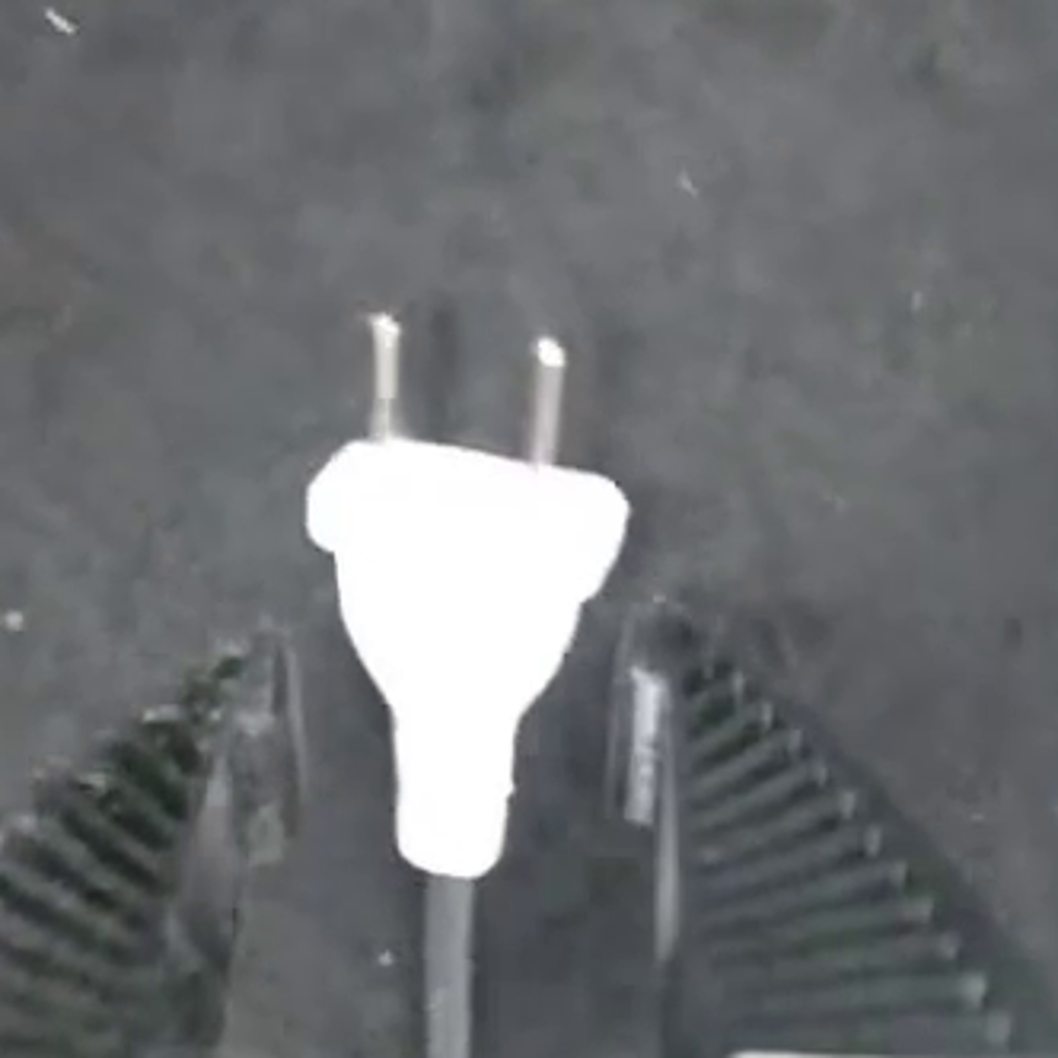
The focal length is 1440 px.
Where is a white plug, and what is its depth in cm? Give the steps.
Location: (470, 549)
Edges: (315, 540), (571, 637)
Apparent size = sqrt((571 - 315)**2 + (637 - 540)**2) = 274 px
True size ~ 2.3 cm
Depth = focal length * true size / apparent size = 1440 * 2.3 / 274 = 12.1 cm
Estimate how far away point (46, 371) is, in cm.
11.9
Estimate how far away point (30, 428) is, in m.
0.120
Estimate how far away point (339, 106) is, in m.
0.113
